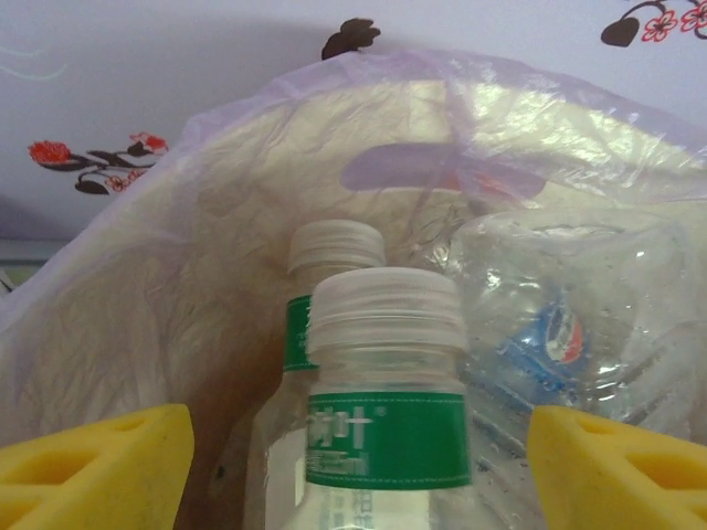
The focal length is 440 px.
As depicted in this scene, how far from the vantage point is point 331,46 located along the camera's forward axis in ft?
0.874

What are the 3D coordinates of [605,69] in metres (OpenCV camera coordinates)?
(0.176, -0.136, 0.299)

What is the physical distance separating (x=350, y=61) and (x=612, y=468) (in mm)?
129

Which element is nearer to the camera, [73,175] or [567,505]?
[567,505]

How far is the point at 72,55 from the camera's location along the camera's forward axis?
255 mm

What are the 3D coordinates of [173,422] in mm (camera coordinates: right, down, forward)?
(-35, 31, 84)

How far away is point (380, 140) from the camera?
157mm

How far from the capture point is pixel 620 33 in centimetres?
27.6

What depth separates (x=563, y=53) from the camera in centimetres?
28.5

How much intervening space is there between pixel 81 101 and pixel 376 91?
0.240 meters

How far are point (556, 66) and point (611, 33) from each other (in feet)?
0.115

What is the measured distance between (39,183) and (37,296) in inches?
12.86

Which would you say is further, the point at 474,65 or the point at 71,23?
the point at 71,23

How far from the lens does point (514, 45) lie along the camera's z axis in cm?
27.7

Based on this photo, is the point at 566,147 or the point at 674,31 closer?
the point at 566,147

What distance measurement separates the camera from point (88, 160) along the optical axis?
33.0 centimetres

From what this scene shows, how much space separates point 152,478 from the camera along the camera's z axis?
0.248ft

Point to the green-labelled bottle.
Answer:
(386, 331)

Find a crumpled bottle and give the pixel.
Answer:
(597,287)
